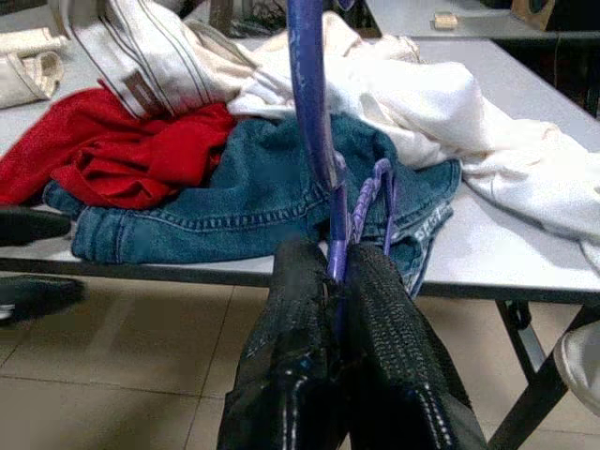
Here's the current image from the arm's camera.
Any idea how far pixel x=487, y=20 is from pixel x=408, y=307, in centimeters?
Answer:
108.1
Any idea how far pixel x=121, y=147 is from pixel x=465, y=161, in centimeters?
Answer:
29.6
Any idea how far pixel x=529, y=379 is from pixel x=472, y=150, in centimeters?
Answer:
31.3
In this picture, how far from the camera is pixel x=465, y=161, in centimeters?
Answer:
34.3
Less than 10 cm from the camera: is that where pixel x=121, y=147 is? True or false?
Answer:
False.
What's the depth of pixel x=472, y=150 in this frame, in centimeters?
Answer:
33.0
How much distance separates the camera from pixel x=529, y=379, in centimeters?
Answer:
46.1
